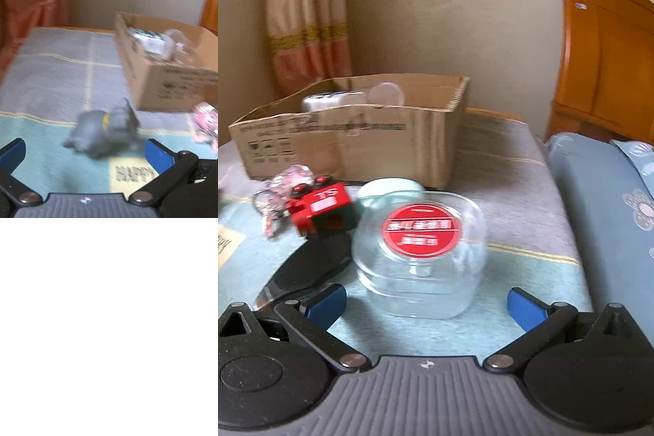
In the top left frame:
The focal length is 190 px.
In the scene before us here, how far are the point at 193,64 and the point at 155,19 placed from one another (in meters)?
0.14

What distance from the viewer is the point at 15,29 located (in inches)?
23.74

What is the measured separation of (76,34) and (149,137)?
0.995ft

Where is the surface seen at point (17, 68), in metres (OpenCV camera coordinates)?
(-0.151, -0.066, 0.289)

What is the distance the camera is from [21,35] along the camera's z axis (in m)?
0.60

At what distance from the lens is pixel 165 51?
1.125ft

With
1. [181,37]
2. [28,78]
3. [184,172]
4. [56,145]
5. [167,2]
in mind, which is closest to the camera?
[184,172]

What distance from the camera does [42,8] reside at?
56.4 centimetres

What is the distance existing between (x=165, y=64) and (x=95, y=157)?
13.5 centimetres

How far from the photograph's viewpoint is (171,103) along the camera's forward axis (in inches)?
10.52

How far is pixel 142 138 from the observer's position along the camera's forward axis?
23.8 centimetres

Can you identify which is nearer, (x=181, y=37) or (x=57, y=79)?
(x=57, y=79)

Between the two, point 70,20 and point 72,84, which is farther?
point 70,20

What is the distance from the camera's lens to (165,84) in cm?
24.1

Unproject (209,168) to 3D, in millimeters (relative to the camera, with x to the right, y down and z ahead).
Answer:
(52, 31, 87)

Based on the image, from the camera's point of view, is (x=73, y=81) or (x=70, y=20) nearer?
(x=73, y=81)

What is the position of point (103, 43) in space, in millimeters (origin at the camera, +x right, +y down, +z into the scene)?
(-10, -144, 410)

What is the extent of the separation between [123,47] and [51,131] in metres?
0.20

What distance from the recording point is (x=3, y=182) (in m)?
0.07

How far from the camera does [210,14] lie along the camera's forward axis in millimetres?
747

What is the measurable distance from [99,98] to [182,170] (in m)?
0.20

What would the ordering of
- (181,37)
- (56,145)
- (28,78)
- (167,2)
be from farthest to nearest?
(167,2) → (181,37) → (28,78) → (56,145)

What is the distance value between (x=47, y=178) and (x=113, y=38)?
0.36 meters
